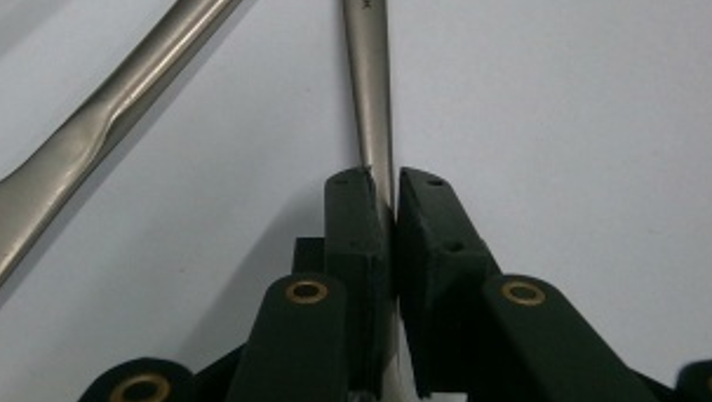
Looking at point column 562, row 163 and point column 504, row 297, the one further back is point column 562, row 163.
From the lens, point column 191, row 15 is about 13 centimeters away.
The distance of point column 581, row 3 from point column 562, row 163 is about 5 centimeters.
